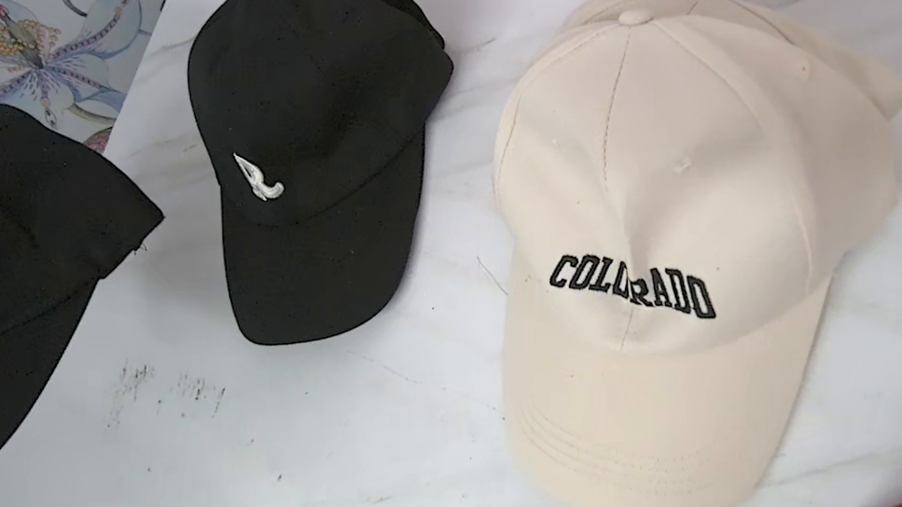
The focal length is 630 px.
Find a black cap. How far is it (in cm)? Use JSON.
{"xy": [318, 70], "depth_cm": 36.9}
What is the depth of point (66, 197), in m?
0.367
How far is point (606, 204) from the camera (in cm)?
28.2
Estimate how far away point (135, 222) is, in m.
0.386
